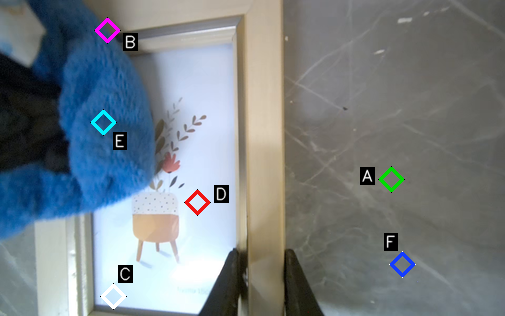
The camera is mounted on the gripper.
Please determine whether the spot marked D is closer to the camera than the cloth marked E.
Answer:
no
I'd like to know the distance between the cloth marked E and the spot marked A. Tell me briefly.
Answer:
About 140 mm, straight-line.
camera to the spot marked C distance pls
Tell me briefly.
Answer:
It's 112 mm away.
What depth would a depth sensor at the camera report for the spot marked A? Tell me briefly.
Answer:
Its depth is about 93 mm.
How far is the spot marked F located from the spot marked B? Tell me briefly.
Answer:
Best guess: 178 mm.
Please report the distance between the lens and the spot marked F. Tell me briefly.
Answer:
Around 92 mm.
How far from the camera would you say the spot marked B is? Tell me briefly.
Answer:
79 mm from the camera.
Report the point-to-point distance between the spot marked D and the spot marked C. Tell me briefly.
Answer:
82 mm
